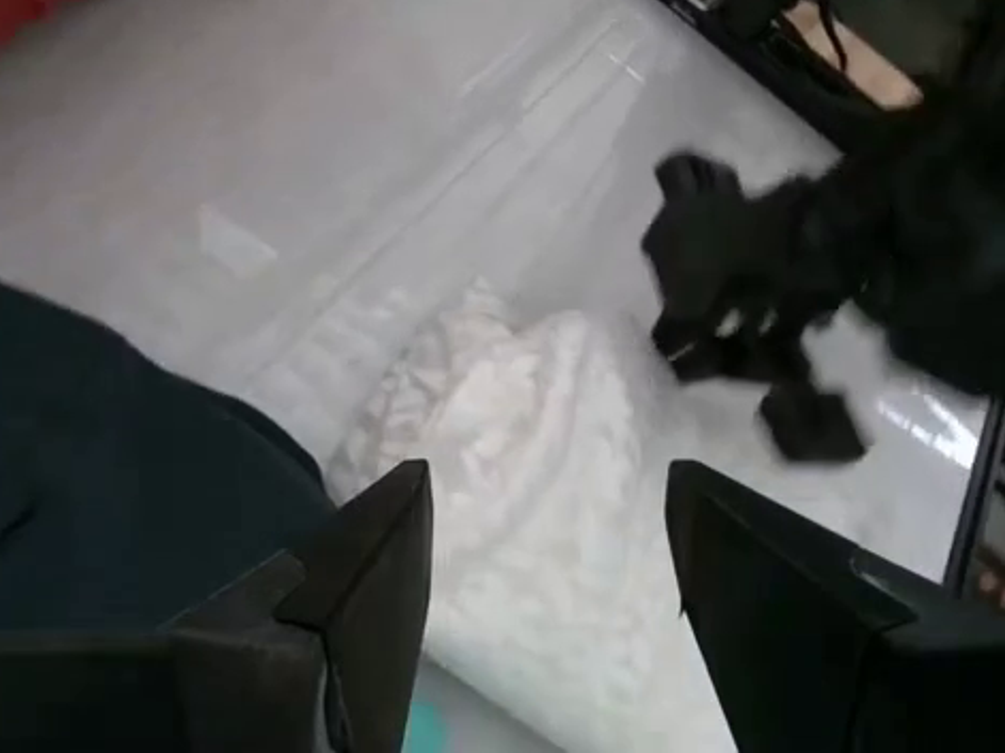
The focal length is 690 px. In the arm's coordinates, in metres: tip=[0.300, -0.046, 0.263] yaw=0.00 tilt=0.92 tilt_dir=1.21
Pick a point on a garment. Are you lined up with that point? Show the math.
Garment: at (45, 489)
Spot straight below the gripper: (275, 662)
Error right in the image ≈ -0.100 m
Error up in the image ≈ 0.046 m
Image right, in the arm's axes = (cos(yaw), sin(yaw)) = (cos(0.00), sin(0.00)) = (1.000, 0.000)
Image up, in the arm's axes = (-sin(yaw), cos(yaw)) = (0.000, 1.000)
Move = error right · image right + error up · image up = -0.100 · (1.000, 0.000) + 0.046 · (0.000, 1.000) = (-0.100, 0.046) m
Target = tip + move = (0.300, -0.046) + (-0.100, 0.046) = (0.200, 0.000) m
Distance to move = √((-0.100)² + 0.046²) = 0.110 m
Lined up (within 0.02 m)? 0.110 ≥ 0.02, so no
